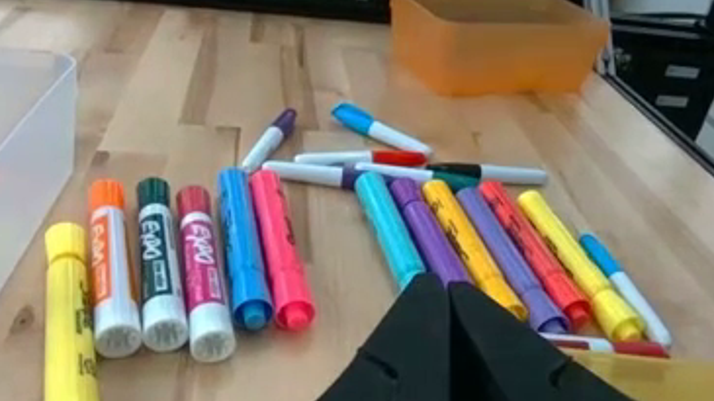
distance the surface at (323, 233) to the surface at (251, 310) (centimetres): 9.1
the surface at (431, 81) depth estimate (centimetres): 58.2
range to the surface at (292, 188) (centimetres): 40.6
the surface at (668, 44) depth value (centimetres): 79.3
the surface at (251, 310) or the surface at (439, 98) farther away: surface at (439, 98)
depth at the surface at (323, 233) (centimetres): 37.0
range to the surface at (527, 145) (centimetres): 50.2
